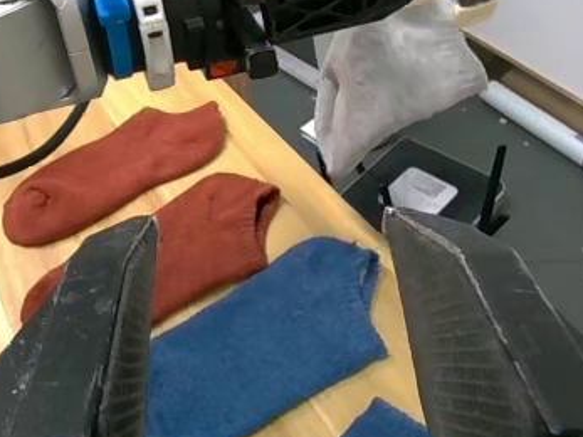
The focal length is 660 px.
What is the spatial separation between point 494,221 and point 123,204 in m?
0.840

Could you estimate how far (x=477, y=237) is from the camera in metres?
0.086

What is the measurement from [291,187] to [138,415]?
0.427 metres

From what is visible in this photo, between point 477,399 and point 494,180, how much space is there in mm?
1041

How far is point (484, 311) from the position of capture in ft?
0.240

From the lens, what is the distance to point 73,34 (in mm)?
238

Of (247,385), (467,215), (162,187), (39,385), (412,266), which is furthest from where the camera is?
(467,215)

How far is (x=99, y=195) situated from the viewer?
48.9 centimetres

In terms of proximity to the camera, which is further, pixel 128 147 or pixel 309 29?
pixel 128 147

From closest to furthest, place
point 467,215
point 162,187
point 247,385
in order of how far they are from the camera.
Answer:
1. point 247,385
2. point 162,187
3. point 467,215

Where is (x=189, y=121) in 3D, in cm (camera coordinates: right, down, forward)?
(-8.4, -7.9, 53.0)

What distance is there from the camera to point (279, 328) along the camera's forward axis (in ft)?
1.361

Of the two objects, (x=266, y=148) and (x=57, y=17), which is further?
(x=266, y=148)

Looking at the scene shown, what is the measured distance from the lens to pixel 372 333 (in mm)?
407

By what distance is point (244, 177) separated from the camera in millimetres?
492

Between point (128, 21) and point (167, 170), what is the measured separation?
10.35 inches

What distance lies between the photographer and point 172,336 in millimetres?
416

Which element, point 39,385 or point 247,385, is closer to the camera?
point 39,385

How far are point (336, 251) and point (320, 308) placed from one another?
4.4 centimetres

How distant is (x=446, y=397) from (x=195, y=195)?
409 mm

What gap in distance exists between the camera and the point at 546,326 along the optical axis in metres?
0.071

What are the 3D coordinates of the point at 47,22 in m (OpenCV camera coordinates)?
(-0.092, -0.073, 0.234)

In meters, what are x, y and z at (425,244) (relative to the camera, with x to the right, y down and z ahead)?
(0.018, 0.003, 0.091)
